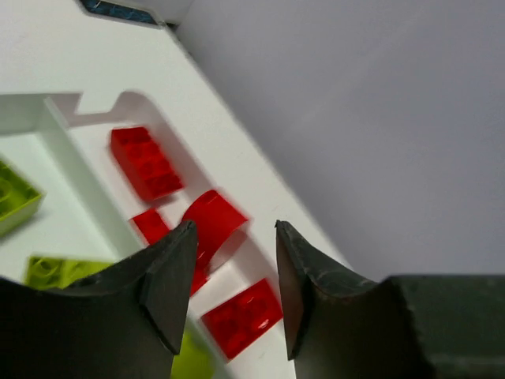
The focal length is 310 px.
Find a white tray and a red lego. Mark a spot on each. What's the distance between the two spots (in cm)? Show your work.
White tray: pixel (263, 359), depth ≈ 22.5 cm
Red lego: pixel (241, 320), depth ≈ 20.7 cm
Gap across the image ≈ 4.0 cm
Depth gap = 22.5 - 20.7 = 1.8 cm
Straight-line distance = √(gap across the image² + depth gap²) = √(4.0² + 1.8²) = 4.4 cm
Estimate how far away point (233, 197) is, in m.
0.31
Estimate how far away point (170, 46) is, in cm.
39.4
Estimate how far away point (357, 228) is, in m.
0.41
